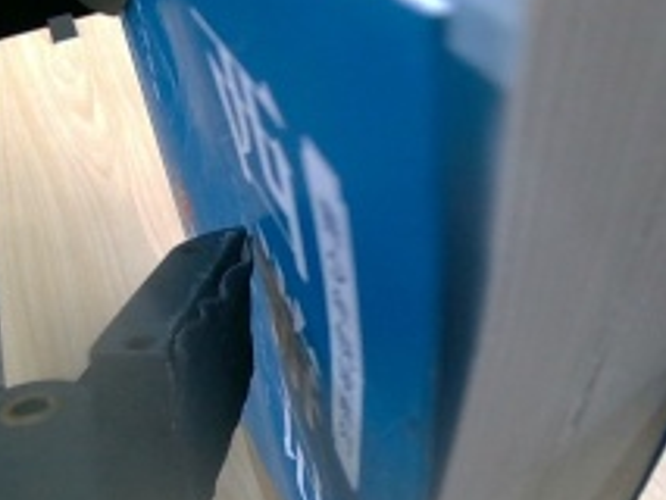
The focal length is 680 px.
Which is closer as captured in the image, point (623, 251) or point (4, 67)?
point (623, 251)

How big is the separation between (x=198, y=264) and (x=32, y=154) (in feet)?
1.34

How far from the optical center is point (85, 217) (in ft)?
1.32

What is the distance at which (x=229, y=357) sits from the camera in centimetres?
9.0

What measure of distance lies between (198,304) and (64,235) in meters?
0.34

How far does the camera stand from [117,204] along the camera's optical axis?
40.8cm

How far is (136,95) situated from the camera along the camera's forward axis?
495mm

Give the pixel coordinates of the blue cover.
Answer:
(342, 98)

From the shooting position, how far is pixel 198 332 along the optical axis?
0.08 metres

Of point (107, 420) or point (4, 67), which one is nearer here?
point (107, 420)

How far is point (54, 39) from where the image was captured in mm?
573

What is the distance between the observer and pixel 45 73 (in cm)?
53.2

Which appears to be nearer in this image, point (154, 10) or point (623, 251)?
point (623, 251)

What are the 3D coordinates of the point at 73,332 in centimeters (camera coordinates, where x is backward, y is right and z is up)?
(-34.0, -12.6, -4.0)

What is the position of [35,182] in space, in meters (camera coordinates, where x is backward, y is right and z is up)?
(-0.432, -0.184, 0.042)

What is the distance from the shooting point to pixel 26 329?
34.5 centimetres
